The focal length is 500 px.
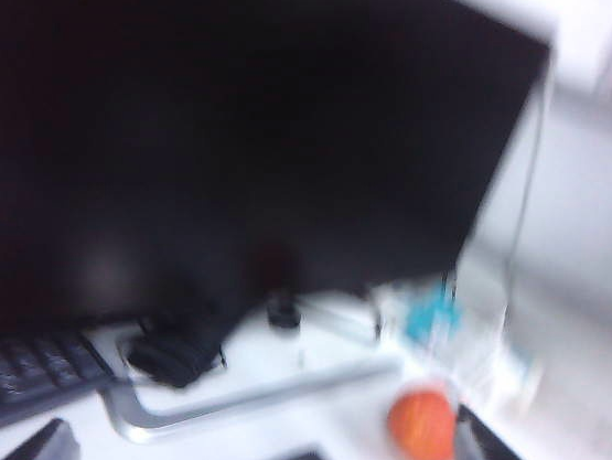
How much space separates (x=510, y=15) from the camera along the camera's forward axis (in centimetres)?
45.7

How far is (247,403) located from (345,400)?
4.19 inches

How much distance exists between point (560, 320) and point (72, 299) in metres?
0.652

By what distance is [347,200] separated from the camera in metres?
0.464

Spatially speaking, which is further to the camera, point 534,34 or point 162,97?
point 534,34

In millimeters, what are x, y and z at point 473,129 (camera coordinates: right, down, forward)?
(172, -103, 513)

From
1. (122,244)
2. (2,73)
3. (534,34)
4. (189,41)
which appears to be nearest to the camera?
(2,73)

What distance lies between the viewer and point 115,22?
28.0cm

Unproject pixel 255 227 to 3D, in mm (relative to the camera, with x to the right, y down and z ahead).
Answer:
(-43, -2, 420)

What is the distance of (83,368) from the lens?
1.365 feet

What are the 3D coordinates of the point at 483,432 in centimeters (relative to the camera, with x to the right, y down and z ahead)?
(3.0, 3.5, 8.6)

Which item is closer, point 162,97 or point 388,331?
point 162,97

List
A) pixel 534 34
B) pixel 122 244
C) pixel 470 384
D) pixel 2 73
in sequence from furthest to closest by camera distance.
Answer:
pixel 470 384 → pixel 534 34 → pixel 122 244 → pixel 2 73

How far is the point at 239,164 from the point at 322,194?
9.3 cm

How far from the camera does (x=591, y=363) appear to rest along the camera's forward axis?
2.280 ft

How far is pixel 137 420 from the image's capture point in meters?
0.405

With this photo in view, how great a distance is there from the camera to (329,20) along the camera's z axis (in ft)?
1.167

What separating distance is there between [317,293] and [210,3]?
29.8 centimetres

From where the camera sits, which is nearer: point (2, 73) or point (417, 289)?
point (2, 73)

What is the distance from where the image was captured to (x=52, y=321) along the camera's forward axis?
1.203ft

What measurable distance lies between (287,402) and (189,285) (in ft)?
0.510

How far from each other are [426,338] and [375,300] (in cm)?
8.9

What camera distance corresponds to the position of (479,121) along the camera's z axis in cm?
51.1
